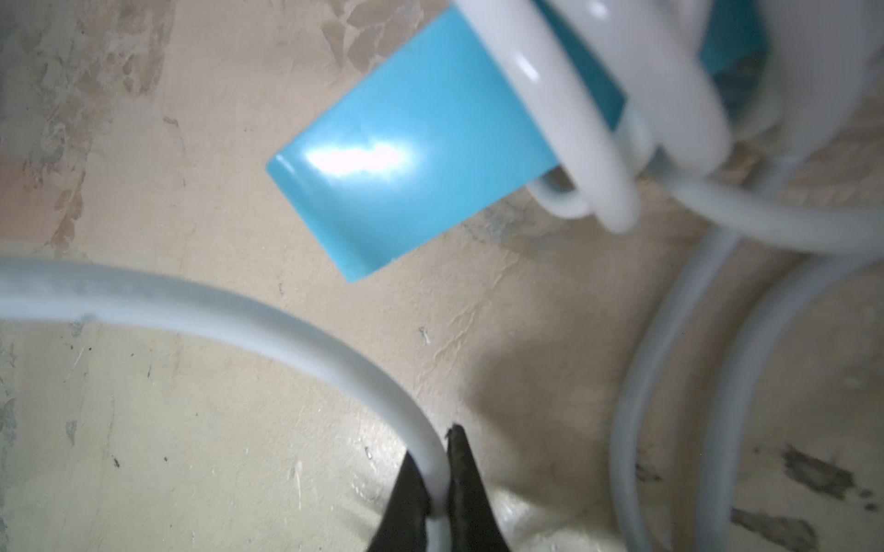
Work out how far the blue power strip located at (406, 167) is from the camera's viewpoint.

0.064 meters.

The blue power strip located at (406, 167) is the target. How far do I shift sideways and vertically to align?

Left: 0.007 meters, then up: 0.077 meters.

